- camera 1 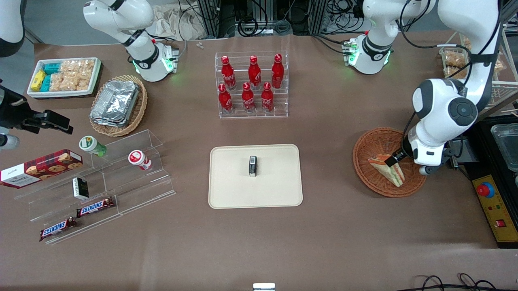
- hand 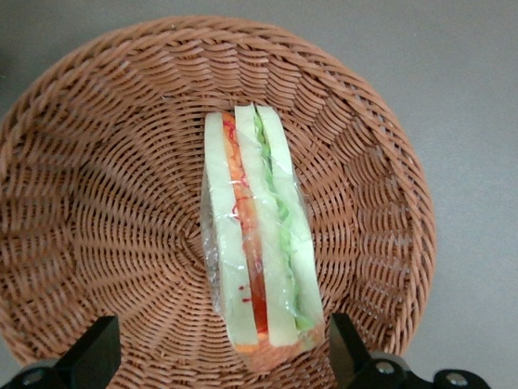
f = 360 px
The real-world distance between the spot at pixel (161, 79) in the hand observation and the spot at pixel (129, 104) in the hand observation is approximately 3cm.
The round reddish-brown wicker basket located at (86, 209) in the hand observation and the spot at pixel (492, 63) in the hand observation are 32cm apart.
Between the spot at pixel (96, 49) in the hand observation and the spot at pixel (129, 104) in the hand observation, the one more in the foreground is the spot at pixel (96, 49) in the hand observation.
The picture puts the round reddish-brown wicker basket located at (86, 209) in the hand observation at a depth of 27cm.
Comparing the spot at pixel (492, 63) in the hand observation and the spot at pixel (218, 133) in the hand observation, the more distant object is the spot at pixel (492, 63) in the hand observation.
